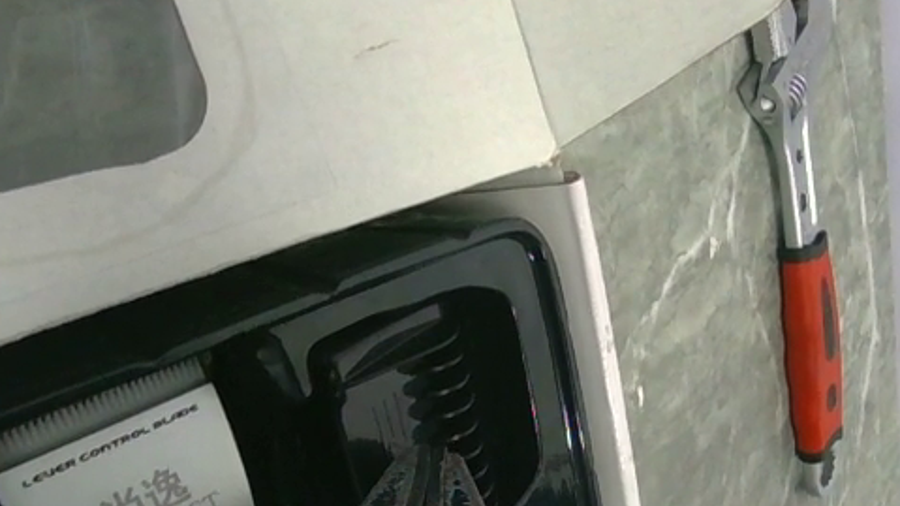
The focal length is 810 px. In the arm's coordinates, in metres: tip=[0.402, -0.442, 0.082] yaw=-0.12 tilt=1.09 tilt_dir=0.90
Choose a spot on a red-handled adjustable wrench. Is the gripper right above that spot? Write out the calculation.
Red-handled adjustable wrench: pixel (791, 36)
Where the gripper would land: (432, 467)
Offset right in the picture ≈ 0.227 m
Offset up in the picture ≈ 0.149 m
Picture right, in the arm's axes = (cos(yaw), sin(yaw)) = (cos(-0.12), sin(-0.12)) = (0.993, -0.120)
Picture up, in the arm's axes = (-sin(yaw), cos(yaw)) = (0.120, 0.993)
Move = offset right · picture right + offset up · picture up = 0.227 · (0.993, -0.120) + 0.149 · (0.120, 0.993) = (0.243, 0.121) m
New position = tip + move = (0.402, -0.442) + (0.243, 0.121) = (0.645, -0.321) m
Distance to move = √(0.243² + 0.121²) = 0.271 m
Lined up (within 0.02 m)? 0.271 ≥ 0.02, so no
